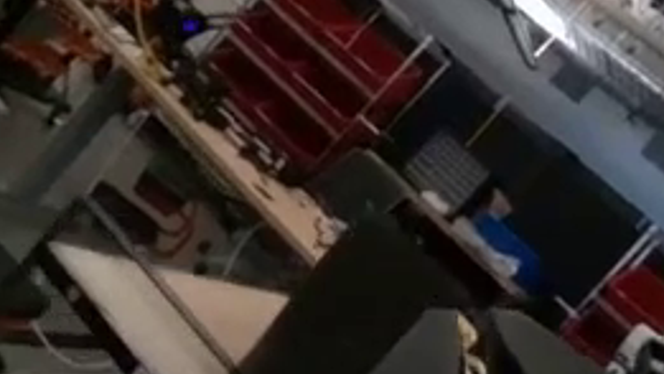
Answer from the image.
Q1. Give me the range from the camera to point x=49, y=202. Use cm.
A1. 339 centimeters

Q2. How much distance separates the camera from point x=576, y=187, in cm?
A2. 463 centimeters

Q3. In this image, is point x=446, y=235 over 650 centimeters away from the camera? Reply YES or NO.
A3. NO

